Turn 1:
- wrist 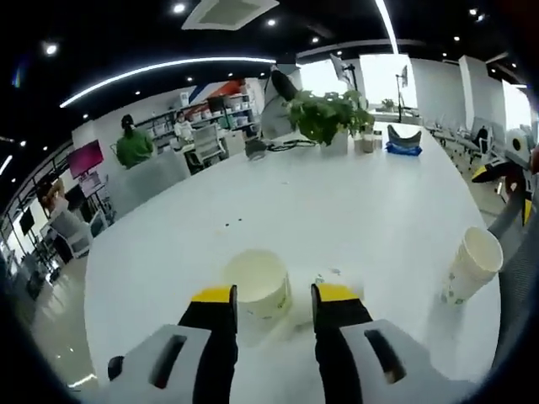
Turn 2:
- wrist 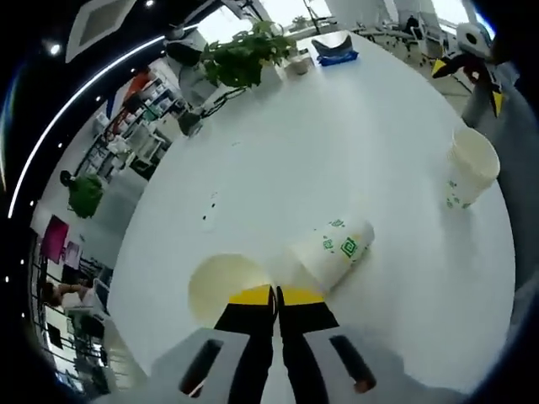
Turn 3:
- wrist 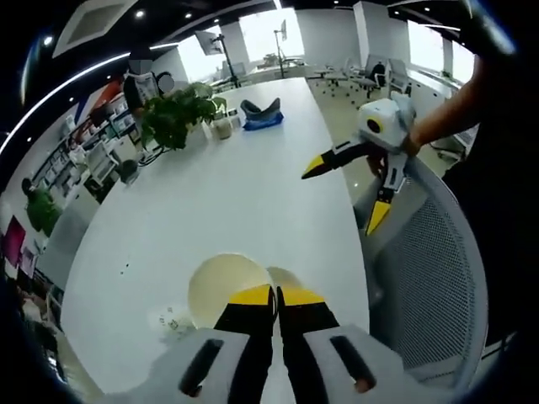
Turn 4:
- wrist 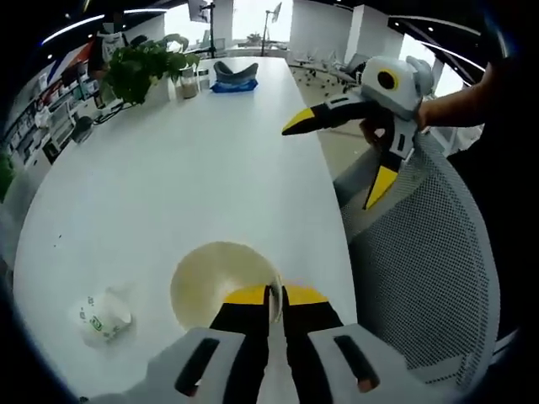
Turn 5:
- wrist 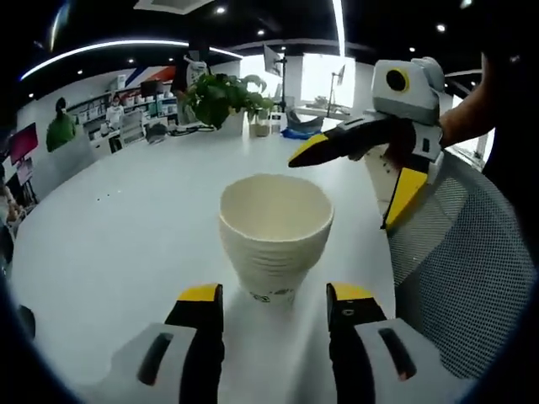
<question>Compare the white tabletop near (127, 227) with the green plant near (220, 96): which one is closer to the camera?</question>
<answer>The white tabletop, by the look of it.</answer>
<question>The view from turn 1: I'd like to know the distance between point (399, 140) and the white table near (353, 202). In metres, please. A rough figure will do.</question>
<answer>~0.5 meters</answer>
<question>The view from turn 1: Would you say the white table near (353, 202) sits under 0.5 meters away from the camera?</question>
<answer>yes</answer>
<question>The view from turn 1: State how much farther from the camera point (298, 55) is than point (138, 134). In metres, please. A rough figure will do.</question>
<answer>2.7 meters farther.</answer>
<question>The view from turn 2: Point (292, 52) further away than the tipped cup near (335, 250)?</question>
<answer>yes</answer>
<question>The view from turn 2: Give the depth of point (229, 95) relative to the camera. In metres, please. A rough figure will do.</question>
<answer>0.8 meters, roughly.</answer>
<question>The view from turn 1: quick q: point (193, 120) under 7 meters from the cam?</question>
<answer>yes</answer>
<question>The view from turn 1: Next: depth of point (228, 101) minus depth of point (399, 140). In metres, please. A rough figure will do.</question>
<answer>By about 3.0 meters.</answer>
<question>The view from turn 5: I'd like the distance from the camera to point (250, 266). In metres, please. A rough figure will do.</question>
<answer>Around 0.1 meters.</answer>
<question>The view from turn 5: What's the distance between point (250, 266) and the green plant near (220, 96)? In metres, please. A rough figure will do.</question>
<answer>It's about 0.7 meters.</answer>
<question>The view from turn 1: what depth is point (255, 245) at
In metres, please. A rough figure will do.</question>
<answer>Close to 0.3 meters.</answer>
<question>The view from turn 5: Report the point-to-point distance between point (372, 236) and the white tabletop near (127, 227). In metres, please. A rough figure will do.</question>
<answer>Approximately 0.4 meters.</answer>
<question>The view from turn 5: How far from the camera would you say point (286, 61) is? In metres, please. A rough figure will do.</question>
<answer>About 1.7 meters.</answer>
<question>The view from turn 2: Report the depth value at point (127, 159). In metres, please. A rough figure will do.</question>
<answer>About 2.2 meters.</answer>
